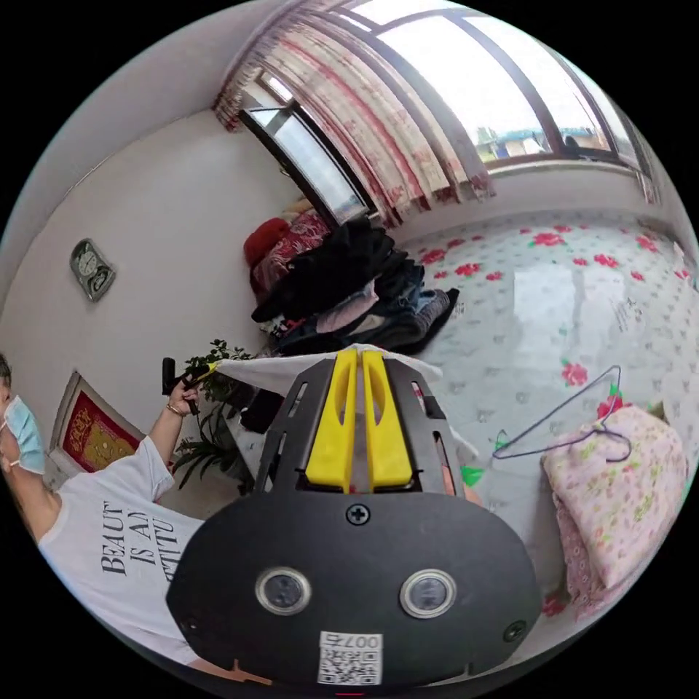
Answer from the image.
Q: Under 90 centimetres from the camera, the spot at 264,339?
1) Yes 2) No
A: 2
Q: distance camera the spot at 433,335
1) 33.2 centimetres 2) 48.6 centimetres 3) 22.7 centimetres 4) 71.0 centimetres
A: 4
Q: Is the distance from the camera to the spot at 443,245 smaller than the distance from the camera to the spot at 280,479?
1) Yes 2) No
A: 2
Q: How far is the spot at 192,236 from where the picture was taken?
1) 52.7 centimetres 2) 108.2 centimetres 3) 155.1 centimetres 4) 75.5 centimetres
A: 2
